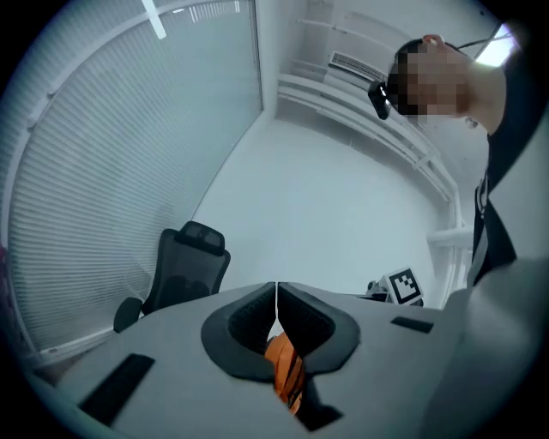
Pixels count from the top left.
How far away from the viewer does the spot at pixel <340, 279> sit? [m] Approx. 1.097 m
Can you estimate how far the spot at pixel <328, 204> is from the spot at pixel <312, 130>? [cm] Approx. 107.8 cm
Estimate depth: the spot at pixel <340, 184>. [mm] Approx. 1347 mm
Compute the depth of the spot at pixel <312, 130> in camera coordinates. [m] Approx. 1.520 m
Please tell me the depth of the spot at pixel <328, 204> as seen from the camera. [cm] Approx. 126.8 cm
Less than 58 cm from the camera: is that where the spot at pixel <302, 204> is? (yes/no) No
